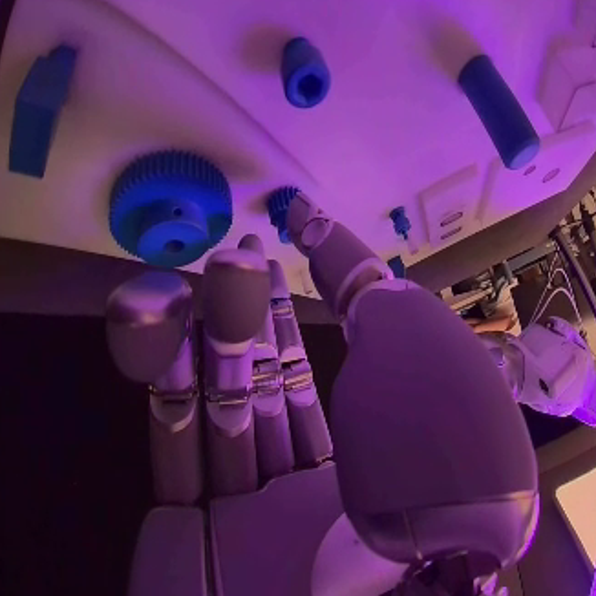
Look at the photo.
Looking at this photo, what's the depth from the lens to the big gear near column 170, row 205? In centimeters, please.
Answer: 9.8 cm
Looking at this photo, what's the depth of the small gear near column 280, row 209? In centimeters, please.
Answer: 13.1 cm
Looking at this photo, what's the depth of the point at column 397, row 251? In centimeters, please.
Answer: 26.5 cm
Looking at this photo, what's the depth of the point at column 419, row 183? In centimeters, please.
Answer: 15.9 cm
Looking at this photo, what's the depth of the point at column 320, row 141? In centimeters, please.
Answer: 9.9 cm
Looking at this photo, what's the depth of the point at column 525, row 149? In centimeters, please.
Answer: 5.6 cm
